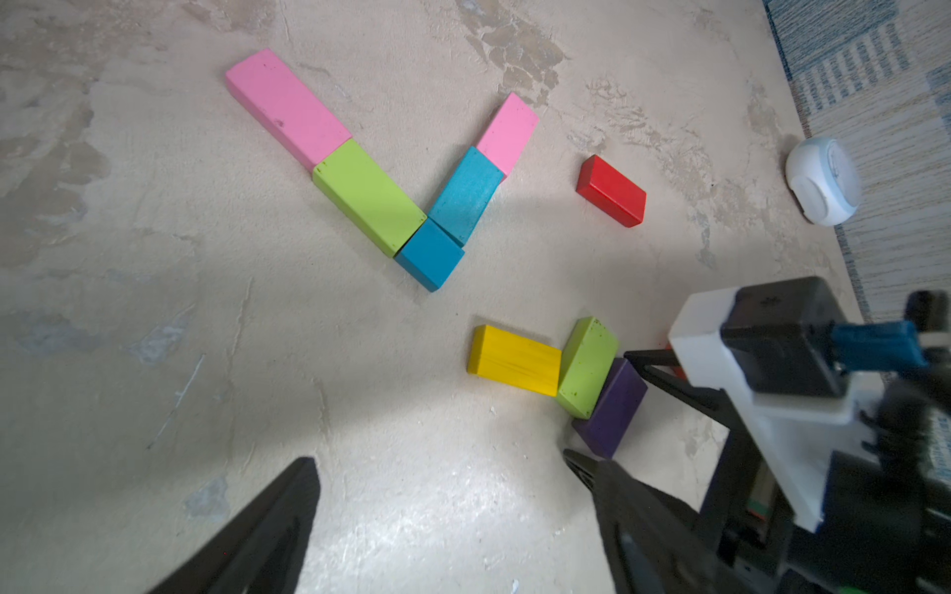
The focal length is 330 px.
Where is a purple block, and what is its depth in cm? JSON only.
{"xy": [602, 429], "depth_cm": 22.0}
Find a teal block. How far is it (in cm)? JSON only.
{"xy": [460, 205], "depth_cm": 21.0}
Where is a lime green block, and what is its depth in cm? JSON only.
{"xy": [358, 186], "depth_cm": 18.3}
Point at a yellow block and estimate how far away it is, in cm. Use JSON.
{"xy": [510, 360], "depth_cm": 20.3}
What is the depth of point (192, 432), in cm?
14.7
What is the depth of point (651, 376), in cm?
24.3
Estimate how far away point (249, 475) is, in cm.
15.2
